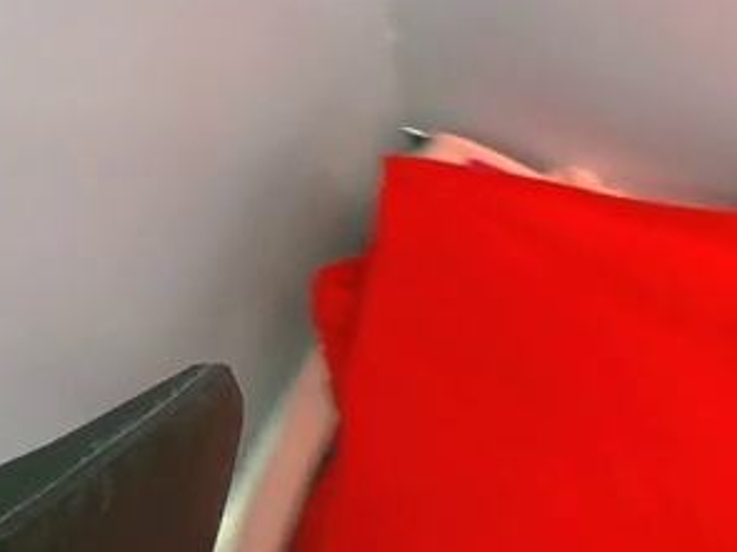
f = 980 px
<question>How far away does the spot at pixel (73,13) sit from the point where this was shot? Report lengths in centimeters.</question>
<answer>It's about 20.0 cm away.</answer>
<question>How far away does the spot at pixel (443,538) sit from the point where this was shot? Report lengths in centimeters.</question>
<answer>It's about 29.8 cm away.</answer>
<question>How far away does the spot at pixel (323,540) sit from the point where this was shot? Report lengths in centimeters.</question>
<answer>It's about 29.7 cm away.</answer>
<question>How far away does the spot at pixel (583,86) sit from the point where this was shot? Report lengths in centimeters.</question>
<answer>It's about 33.9 cm away.</answer>
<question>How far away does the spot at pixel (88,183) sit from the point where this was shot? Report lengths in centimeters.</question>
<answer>It's about 23.1 cm away.</answer>
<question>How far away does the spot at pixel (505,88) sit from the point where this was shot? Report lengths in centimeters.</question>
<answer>It's about 36.8 cm away.</answer>
